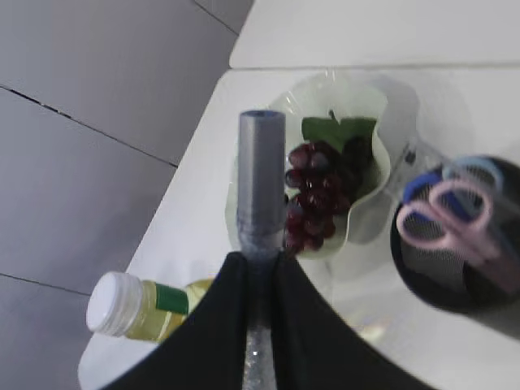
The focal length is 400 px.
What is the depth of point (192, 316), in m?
0.08
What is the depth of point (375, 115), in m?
0.38
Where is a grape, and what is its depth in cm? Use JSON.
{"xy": [298, 158], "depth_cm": 36.0}
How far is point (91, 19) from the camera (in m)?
0.92
